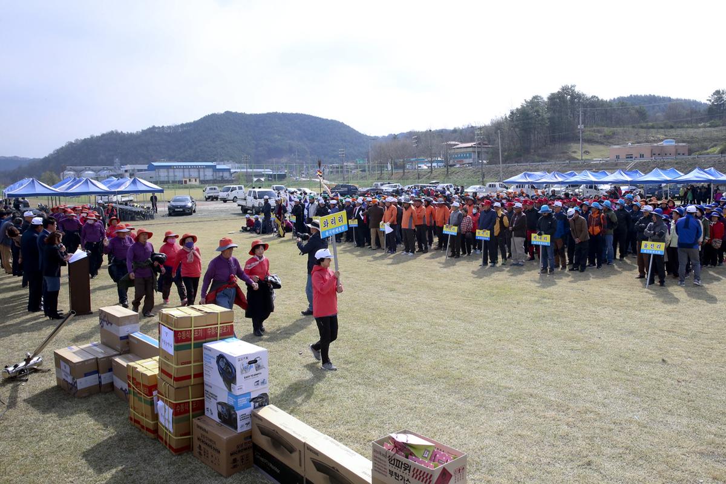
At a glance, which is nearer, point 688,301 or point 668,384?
point 668,384

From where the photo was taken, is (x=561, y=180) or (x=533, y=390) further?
(x=561, y=180)

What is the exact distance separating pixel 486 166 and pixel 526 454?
7671cm

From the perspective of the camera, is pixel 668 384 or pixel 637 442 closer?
pixel 637 442

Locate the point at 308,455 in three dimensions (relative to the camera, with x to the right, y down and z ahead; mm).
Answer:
(-463, 1810, 4445)

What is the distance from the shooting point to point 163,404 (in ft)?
18.0

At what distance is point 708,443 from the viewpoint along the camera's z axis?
536 cm

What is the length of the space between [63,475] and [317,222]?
5996 millimetres

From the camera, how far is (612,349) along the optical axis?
325 inches

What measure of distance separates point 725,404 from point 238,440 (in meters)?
5.63

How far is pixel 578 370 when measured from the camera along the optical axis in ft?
24.3

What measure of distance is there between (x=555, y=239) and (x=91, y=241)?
43.2ft

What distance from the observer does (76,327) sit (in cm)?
1005

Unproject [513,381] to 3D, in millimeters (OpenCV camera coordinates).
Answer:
(2039, 1883, 7094)

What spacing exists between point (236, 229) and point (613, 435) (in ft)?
85.8

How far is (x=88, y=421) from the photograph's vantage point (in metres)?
6.17

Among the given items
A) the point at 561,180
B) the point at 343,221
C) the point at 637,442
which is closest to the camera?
the point at 637,442

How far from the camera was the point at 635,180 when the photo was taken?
104 feet

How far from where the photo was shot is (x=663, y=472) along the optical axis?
4859 millimetres

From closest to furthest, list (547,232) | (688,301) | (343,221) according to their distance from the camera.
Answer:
(343,221)
(688,301)
(547,232)

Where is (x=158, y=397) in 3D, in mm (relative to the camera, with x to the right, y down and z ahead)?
(-2181, 1653, 5594)

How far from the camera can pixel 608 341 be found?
8641 mm

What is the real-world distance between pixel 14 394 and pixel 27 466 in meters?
2.21
